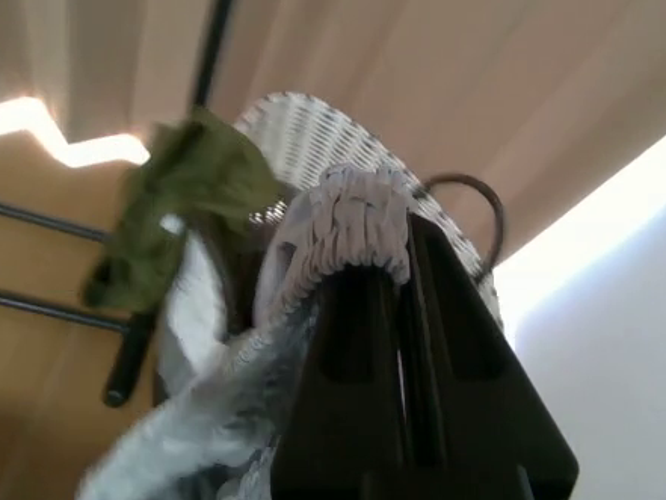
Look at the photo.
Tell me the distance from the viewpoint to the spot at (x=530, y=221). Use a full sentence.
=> The camera depth at the spot at (x=530, y=221) is 1.001 m.
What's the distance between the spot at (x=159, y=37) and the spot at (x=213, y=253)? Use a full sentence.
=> The distance separating the spot at (x=159, y=37) and the spot at (x=213, y=253) is roughly 0.553 m.
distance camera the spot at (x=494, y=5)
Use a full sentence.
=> From the lens, the spot at (x=494, y=5) is about 0.738 m away.
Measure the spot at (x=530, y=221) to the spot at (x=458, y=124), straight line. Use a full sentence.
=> Measured in 3D, the distance from the spot at (x=530, y=221) to the spot at (x=458, y=124) is 0.271 m.
